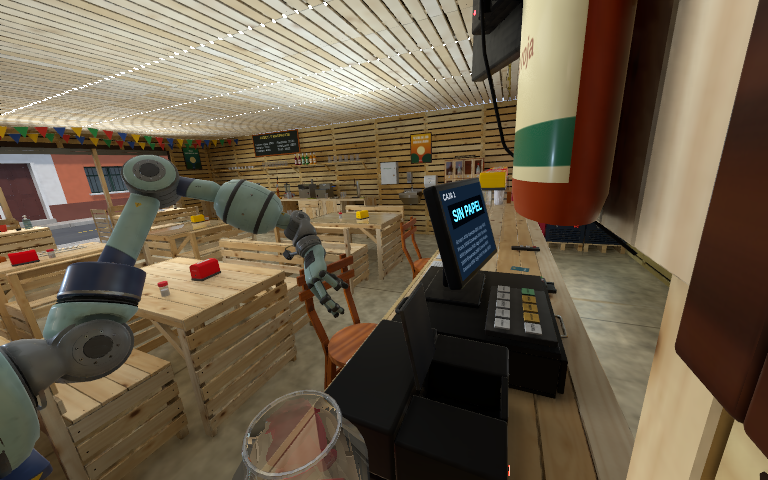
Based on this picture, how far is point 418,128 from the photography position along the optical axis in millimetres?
5701

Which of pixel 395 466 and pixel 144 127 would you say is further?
pixel 144 127

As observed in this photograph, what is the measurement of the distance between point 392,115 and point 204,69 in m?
3.746

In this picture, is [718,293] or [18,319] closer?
[718,293]

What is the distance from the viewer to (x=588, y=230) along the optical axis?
14.603ft

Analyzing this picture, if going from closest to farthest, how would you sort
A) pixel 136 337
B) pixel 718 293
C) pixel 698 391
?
pixel 718 293, pixel 698 391, pixel 136 337

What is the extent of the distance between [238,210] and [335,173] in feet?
20.886

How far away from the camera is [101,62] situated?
8.051 ft

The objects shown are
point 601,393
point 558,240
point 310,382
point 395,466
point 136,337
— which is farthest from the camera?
point 558,240

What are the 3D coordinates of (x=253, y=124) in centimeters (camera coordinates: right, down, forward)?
(-279.4, -247.3, 593.9)

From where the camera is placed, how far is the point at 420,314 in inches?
20.99

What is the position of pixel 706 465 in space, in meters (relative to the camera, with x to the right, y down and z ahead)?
(0.162, 0.113, 0.139)

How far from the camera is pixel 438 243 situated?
2.539 ft

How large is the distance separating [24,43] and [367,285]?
360.5 centimetres

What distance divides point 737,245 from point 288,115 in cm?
593.6

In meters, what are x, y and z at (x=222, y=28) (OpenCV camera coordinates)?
(-1.165, -1.526, 2.002)

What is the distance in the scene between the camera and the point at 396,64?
9.554 feet

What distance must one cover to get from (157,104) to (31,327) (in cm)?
309.4

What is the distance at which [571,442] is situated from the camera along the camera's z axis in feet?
1.824

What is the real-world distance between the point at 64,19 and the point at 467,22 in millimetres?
2721

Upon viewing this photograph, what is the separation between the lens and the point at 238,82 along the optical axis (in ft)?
10.464

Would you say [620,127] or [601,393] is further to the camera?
[601,393]

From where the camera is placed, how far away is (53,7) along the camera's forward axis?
1.659 meters
